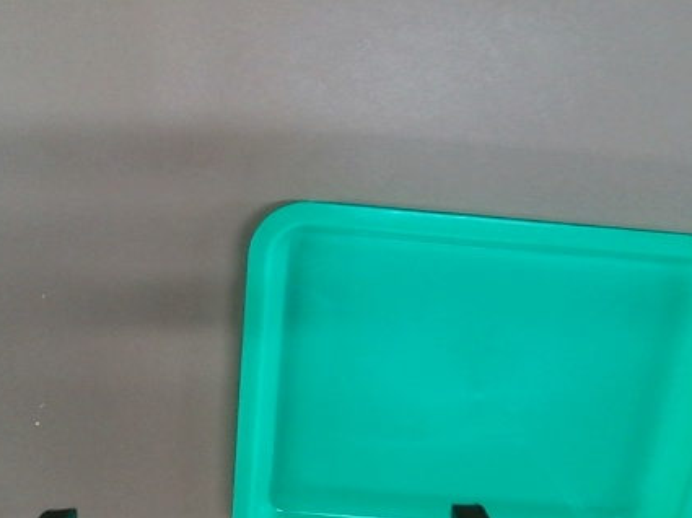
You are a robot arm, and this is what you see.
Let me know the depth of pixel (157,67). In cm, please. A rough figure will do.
Approximately 39 cm.
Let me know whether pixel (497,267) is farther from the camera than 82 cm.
no
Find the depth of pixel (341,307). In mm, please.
Pixel (341,307) sits about 428 mm away.
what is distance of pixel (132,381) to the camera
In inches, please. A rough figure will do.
Estimated at 17 in.
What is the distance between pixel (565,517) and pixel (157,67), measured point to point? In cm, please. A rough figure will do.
Roughly 43 cm in a straight line.
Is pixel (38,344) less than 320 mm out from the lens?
no
